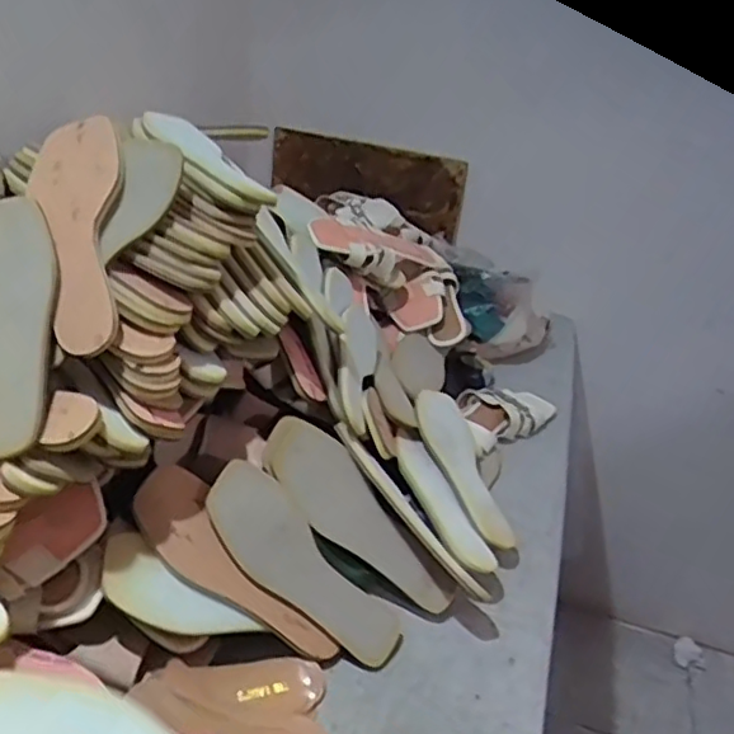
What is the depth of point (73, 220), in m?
0.63
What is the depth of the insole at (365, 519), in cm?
75.9
